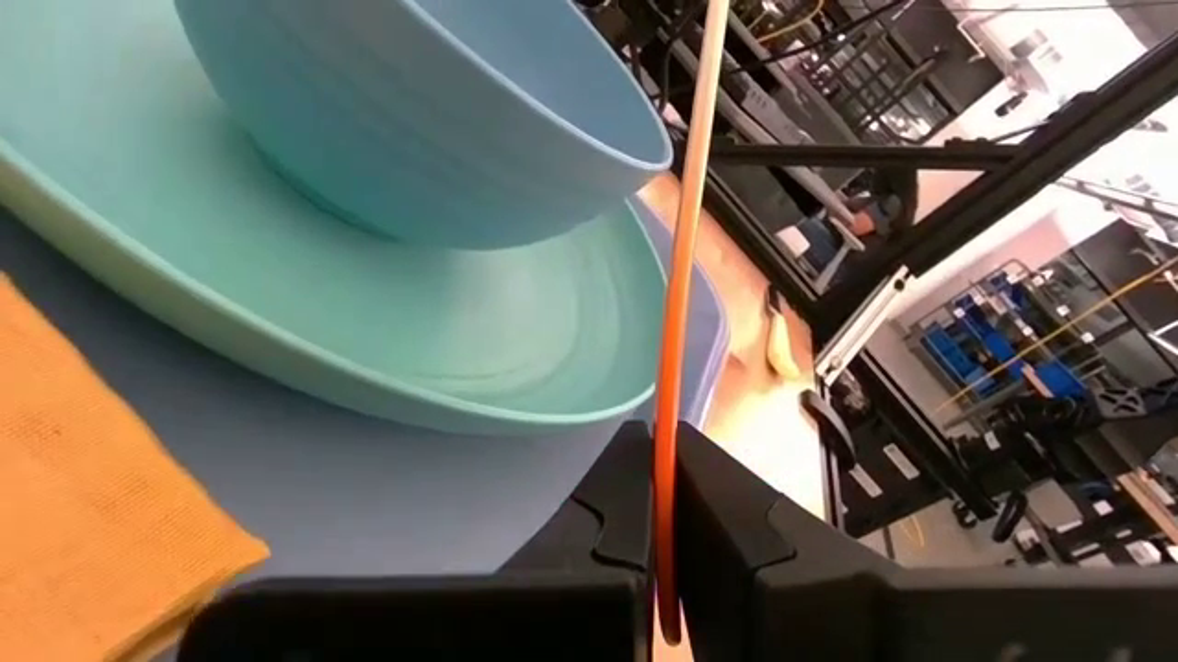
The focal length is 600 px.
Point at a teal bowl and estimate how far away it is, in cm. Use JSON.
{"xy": [426, 118], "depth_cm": 12.0}
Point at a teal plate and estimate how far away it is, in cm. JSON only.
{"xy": [352, 304], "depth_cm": 16.3}
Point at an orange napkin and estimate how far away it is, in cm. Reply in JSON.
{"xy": [92, 462], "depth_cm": 8.9}
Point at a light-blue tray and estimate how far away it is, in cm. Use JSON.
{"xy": [370, 486], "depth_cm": 13.9}
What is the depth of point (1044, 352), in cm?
462.0
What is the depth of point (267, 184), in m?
0.167
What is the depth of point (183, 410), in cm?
11.8
